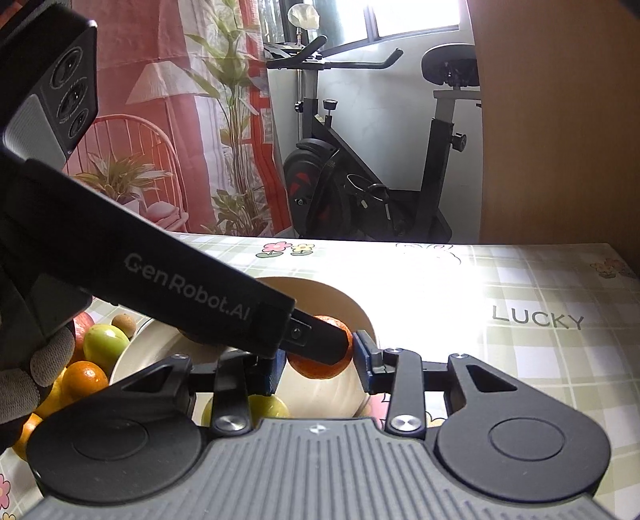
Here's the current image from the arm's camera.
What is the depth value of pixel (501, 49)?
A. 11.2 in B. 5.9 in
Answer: A
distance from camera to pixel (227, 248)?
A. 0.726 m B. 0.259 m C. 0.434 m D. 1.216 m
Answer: C
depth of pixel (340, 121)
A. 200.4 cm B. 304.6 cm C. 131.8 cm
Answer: C
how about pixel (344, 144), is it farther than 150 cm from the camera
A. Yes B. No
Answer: B
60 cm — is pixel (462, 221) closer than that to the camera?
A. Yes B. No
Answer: B
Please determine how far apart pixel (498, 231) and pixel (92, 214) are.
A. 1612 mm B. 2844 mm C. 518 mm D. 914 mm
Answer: C
